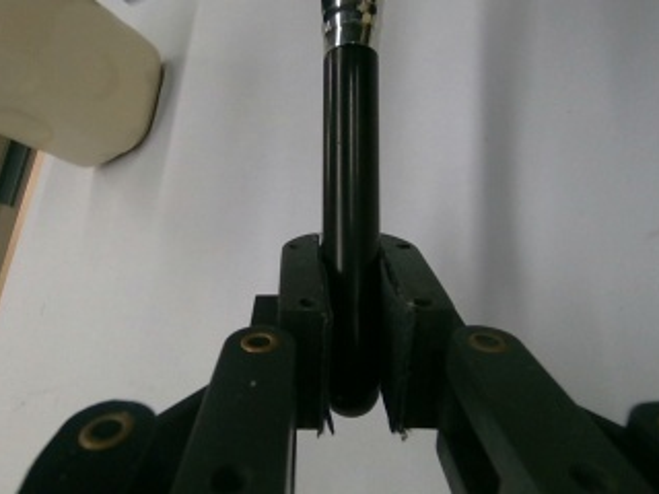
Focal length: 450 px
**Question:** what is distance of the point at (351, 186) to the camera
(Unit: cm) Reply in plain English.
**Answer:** The point at (351, 186) sits about 8.3 centimeters away.

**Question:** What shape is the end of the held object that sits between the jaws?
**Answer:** It is rounded, like a smooth dome.

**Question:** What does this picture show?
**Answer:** A robot gripper is holding a dark rod-shaped object with a shiny metal part over a pale surface, with a beige object off to one side.

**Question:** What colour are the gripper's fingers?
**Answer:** Black

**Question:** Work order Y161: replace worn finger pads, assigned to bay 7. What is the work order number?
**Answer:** Y161

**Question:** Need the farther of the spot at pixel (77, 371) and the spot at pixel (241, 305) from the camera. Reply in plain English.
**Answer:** The farther one is the spot at pixel (77, 371).

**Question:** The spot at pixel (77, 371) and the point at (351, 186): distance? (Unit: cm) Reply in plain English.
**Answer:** It's about 25.8 centimeters.

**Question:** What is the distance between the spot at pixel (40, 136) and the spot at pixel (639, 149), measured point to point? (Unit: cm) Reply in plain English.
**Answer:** Around 29.2 centimeters, point to point.

